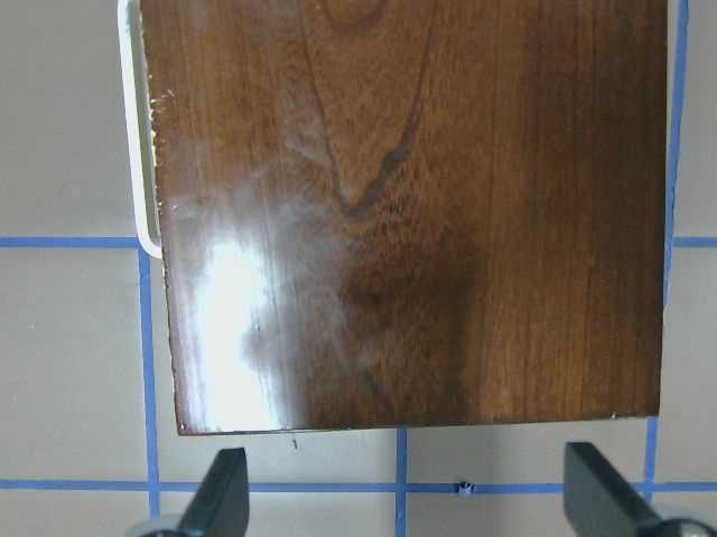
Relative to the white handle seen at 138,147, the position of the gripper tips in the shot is lower.
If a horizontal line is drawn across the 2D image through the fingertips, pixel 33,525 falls below it.
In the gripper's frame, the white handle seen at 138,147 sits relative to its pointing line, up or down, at 114 mm up.
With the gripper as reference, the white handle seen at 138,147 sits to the left.
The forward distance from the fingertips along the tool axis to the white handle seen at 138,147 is 168 mm.
